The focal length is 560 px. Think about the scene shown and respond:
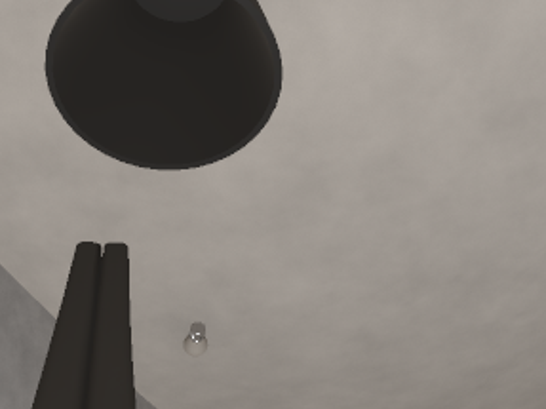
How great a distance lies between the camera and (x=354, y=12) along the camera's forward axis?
304mm

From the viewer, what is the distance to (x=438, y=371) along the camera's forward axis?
611 mm

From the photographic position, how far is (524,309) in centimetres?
53.9

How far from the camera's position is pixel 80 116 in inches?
8.47

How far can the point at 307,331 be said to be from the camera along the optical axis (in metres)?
0.525

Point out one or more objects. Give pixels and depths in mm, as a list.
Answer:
- cup (166, 52): 276 mm
- bulb (196, 339): 493 mm

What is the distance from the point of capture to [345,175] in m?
0.390
